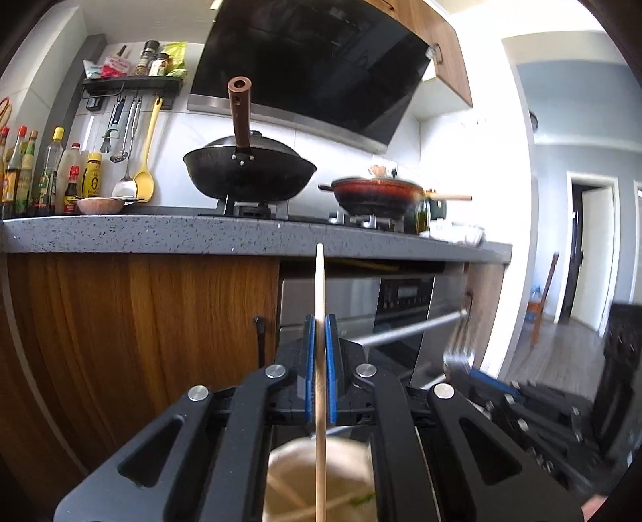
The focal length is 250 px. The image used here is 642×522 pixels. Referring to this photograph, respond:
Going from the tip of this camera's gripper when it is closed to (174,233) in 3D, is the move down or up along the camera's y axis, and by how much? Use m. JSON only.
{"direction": "up", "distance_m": 0.069}

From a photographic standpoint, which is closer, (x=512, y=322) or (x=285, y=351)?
(x=285, y=351)

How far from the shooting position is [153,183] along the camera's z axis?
0.660 metres

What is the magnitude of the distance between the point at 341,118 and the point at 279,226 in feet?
2.654

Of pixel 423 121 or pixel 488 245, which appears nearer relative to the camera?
pixel 488 245

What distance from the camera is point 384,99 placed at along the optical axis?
2.844 ft

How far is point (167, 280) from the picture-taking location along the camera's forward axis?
0.908 ft

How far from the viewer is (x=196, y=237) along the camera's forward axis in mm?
265

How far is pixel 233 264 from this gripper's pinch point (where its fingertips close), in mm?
224

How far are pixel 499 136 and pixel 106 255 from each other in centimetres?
141.2

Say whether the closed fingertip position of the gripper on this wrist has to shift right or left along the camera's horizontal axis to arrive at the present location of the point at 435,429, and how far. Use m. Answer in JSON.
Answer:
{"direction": "right", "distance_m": 0.036}

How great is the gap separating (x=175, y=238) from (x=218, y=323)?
0.134 m

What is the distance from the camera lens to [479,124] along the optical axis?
907mm

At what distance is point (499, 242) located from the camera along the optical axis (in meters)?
0.899

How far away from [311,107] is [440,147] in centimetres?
78.2

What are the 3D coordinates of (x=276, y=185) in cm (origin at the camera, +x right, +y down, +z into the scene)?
(-9.7, -18.4, 55.9)

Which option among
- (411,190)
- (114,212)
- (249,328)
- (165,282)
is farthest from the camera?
(411,190)

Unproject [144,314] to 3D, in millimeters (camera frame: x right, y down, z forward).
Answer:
(-231, 68, 265)

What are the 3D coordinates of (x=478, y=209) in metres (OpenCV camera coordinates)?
(0.773, -0.257, 0.984)

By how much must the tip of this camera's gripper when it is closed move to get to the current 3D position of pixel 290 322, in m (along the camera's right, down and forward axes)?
(-0.042, 0.058, 0.249)

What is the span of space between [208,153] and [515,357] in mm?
2318

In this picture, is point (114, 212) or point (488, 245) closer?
point (114, 212)

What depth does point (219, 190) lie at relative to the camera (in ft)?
1.707

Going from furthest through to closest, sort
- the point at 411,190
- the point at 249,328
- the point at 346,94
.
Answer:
the point at 346,94, the point at 411,190, the point at 249,328

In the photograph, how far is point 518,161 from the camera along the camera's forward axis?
29.98 inches

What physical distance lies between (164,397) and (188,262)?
0.221 m

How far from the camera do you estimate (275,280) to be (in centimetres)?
35.6
